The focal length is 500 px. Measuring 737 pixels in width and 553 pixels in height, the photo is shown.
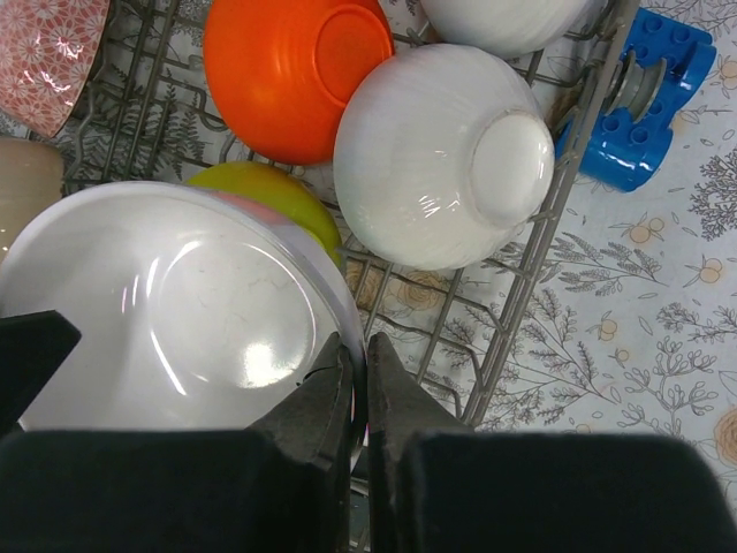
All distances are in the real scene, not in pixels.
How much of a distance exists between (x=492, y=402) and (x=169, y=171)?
0.275 metres

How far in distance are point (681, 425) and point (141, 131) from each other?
40.9 centimetres

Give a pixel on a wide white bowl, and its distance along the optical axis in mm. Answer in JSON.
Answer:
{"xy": [172, 311], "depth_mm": 174}

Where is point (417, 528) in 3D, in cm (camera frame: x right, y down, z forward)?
(0.3, 1.5, 3.0)

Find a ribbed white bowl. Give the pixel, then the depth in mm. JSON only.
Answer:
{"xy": [435, 156], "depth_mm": 219}

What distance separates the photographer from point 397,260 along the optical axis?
261 mm

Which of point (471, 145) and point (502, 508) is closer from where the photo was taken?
point (502, 508)

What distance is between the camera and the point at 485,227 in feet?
0.771

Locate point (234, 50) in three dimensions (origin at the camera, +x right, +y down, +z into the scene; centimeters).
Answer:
(-6.6, -11.1, 24.3)

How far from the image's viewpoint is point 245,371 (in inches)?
7.00

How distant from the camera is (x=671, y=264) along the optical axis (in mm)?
306

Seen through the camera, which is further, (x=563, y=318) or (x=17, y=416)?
(x=563, y=318)

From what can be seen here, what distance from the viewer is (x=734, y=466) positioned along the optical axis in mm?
308

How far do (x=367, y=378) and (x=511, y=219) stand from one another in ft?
0.507

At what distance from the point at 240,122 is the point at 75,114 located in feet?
0.594

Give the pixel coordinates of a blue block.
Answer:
[641,115]

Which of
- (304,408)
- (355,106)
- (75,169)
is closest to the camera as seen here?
(304,408)

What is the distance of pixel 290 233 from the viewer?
12.9 cm

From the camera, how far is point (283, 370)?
0.175 m

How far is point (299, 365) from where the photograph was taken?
0.172 meters
